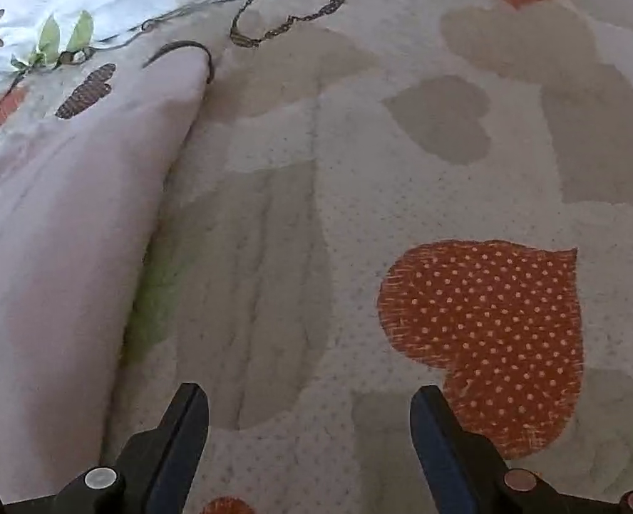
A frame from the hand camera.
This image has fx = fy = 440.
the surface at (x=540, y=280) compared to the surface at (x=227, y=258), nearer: surface at (x=540, y=280)
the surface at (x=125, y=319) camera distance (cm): 17.0
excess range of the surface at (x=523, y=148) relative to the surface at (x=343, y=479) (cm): 6.9
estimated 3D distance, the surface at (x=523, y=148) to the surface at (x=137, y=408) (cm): 21.8
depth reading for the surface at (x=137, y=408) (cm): 16.0
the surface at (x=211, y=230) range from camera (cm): 20.6
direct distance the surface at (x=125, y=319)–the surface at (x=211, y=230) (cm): 6.0
